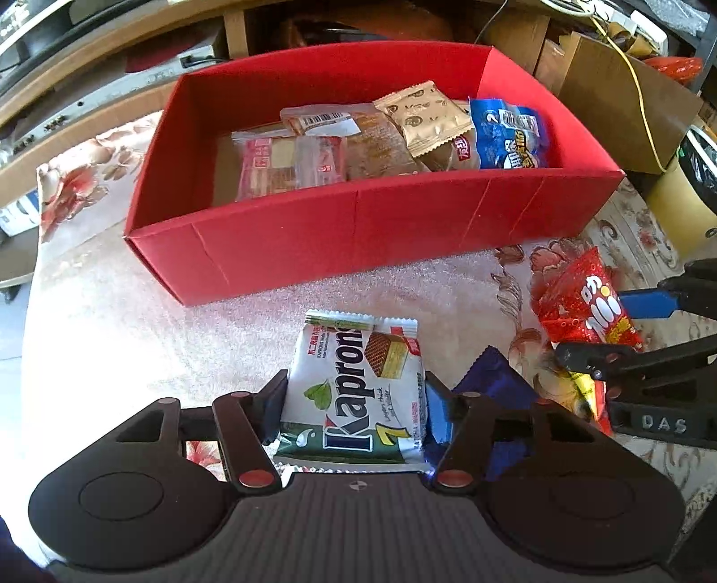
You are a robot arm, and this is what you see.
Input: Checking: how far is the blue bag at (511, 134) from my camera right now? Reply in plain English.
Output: Maybe 0.177 m.
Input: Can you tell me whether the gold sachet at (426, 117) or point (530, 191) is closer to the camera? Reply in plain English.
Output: Point (530, 191) is closest.
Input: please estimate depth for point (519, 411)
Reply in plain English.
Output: 0.089 m from the camera.
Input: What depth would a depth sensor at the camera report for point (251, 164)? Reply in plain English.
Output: That's 0.161 m.
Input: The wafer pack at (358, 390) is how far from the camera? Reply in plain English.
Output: I'd say 0.130 m.
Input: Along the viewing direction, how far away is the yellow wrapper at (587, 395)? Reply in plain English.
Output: Approximately 0.149 m.
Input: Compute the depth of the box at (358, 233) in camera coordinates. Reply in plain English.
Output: About 0.157 m.
